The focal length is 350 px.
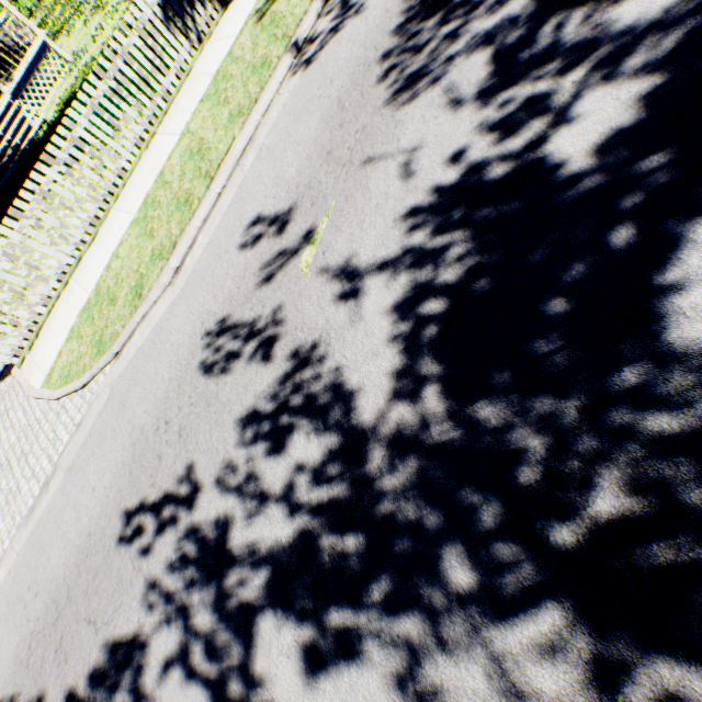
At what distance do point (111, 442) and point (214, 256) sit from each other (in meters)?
2.98

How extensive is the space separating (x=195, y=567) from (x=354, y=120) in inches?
214

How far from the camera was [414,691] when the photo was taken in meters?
2.35

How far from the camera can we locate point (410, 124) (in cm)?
396

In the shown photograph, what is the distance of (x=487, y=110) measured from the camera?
11.5 feet

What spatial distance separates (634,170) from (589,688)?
3427mm

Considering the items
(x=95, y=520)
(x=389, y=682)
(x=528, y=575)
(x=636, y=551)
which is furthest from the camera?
(x=95, y=520)

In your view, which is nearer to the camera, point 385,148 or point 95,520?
point 385,148

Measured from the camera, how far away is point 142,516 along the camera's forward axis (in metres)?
4.13

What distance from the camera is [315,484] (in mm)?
3168

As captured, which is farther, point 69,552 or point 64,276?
point 64,276

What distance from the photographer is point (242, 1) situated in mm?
7195

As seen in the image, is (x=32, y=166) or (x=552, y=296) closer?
(x=552, y=296)

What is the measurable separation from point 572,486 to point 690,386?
93 cm

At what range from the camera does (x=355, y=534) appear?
112 inches

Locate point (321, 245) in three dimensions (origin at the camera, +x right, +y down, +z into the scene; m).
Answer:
(-0.34, -1.23, 4.07)

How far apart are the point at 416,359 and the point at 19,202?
794cm

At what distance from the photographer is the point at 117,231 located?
674 cm

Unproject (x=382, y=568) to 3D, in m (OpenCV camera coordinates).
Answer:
(0.24, 1.66, 2.68)

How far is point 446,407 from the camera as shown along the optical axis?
111 inches

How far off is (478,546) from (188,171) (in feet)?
22.4

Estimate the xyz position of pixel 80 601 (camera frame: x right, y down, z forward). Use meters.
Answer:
(-3.23, 2.99, 4.19)

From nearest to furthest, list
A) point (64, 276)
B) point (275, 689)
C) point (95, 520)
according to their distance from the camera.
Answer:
point (275, 689) → point (95, 520) → point (64, 276)
